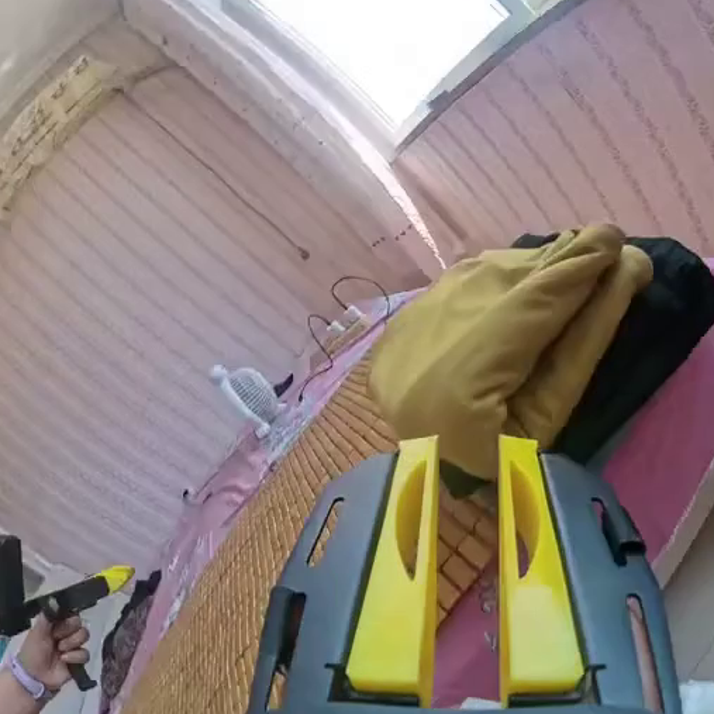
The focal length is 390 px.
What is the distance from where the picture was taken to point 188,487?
1956 millimetres

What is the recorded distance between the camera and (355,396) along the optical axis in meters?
0.85

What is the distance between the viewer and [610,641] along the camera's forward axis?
0.04m

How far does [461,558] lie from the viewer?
306 millimetres

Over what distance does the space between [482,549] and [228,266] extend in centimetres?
188.4

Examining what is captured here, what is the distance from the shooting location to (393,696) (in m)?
0.05

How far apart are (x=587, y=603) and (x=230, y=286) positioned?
2.03 m

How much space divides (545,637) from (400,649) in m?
0.03

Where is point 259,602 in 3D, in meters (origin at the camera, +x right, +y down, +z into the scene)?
(-0.177, 0.375, 0.555)

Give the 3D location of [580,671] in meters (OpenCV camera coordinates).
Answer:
(0.033, 0.049, 0.041)

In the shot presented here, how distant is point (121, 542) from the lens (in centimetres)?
187.7

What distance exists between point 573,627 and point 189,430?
2.12 m

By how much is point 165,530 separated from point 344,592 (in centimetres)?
229.1

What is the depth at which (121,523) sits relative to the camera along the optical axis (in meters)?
1.88

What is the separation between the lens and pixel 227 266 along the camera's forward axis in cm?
192.1

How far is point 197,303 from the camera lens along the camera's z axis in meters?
1.91

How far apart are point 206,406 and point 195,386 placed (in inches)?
4.42

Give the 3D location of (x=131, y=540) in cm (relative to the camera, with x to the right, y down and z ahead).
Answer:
(-129.0, 89.8, 188.7)
